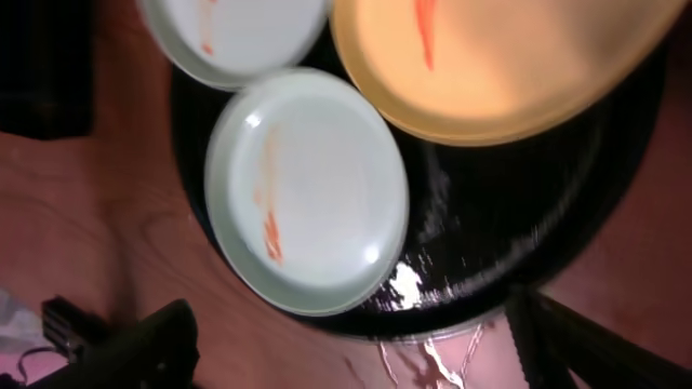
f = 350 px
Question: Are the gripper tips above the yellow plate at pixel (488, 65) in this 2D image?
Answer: no

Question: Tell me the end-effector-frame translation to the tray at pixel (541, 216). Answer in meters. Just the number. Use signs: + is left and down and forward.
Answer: (-0.12, 0.03, 0.11)

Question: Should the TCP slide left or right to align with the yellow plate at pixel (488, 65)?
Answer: right

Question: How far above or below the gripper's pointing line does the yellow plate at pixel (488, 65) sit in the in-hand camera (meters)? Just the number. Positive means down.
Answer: -0.05

